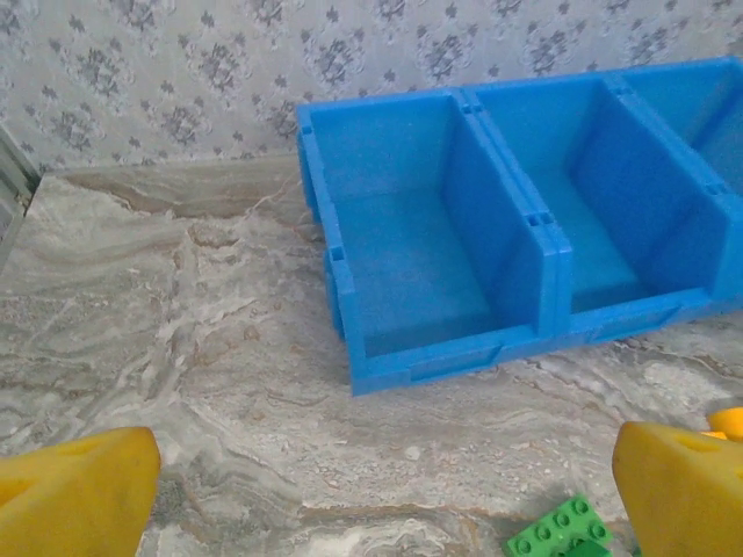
Where do I need to move, side to side and up and down, to be pointing at the small green plastic lego brick at pixel (574, 522) in cm?
12.6 centimeters right and 19.9 centimeters down
how far in front of the tool tip is the blue three-compartment bin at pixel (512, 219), along the approach
Answer in cm.
26.3 centimeters
The blue three-compartment bin is on the left or the right of the end effector?
Right
Question for the scene: gripper goes 30 centimeters ahead in its facing direction — is the small green plastic lego brick at pixel (574, 522) still beyond it?
No
